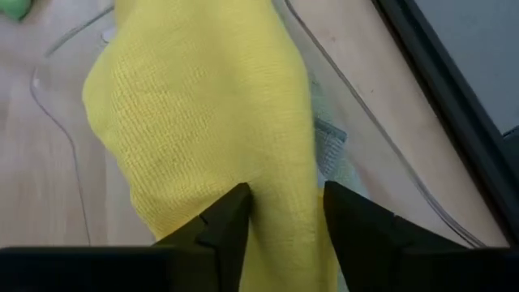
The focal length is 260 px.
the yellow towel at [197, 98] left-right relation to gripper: left
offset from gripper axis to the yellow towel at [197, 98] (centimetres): left: 4.1, up: 3.3
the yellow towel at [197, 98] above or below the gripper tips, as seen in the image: above
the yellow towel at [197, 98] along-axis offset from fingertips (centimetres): 3.2
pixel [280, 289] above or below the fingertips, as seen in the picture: below
